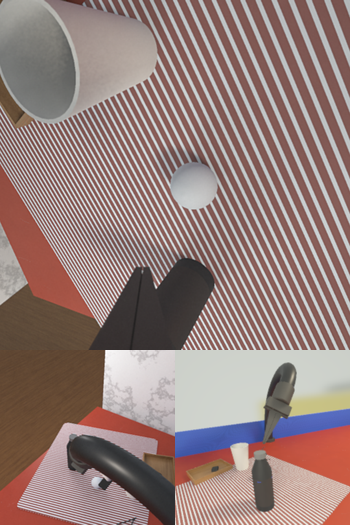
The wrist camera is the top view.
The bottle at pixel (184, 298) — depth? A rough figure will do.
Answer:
29 centimeters from the camera.
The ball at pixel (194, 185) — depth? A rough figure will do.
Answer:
25 centimeters from the camera.
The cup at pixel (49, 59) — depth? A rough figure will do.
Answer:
23 centimeters from the camera.
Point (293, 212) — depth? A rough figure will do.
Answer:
26 centimeters from the camera.
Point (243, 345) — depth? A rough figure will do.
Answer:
35 centimeters from the camera.
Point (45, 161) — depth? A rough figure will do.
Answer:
40 centimeters from the camera.
